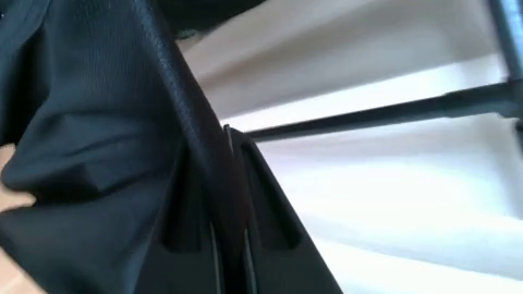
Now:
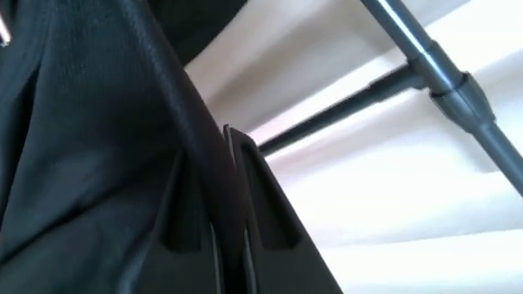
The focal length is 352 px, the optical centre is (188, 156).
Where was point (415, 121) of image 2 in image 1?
[469, 143]
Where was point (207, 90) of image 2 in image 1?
[251, 48]
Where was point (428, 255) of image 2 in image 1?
[422, 277]
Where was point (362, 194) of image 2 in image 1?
[378, 200]
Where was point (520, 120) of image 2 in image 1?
out of view
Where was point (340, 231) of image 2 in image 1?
[341, 228]
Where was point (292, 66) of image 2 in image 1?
[353, 47]
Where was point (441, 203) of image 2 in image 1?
[458, 233]
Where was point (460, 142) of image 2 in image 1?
[509, 180]
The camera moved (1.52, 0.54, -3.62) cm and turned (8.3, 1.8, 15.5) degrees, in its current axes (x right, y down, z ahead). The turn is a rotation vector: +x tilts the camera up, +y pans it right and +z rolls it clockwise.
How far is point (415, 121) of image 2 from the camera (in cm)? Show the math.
Match in image 1: (469, 143)
Lens distortion: small
With the camera's turn undone = (469, 143) rotated by (-8.3, -1.8, -15.5) degrees = (442, 122)
Parallax in x = 442 − 415 = 27 px
Pixels from centre = 442 − 188 = 254 px
Depth = (focal length × move right − pixels from centre × move ahead) / parallax = (352 × 1.52 − 254 × (-3.62)) / 27 = (535.04 − (-919.48)) / 27 = 1454.52 / 27 = 53.9 cm
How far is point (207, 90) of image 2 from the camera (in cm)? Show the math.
Match in image 1: (251, 48)
Lens distortion: small
With the camera's turn undone = (251, 48) rotated by (-8.3, -1.8, -15.5) degrees = (215, 91)
Parallax in x = 215 − 207 = 8 px, too small to triangulate
Depth by eye ≈ 80.2 cm
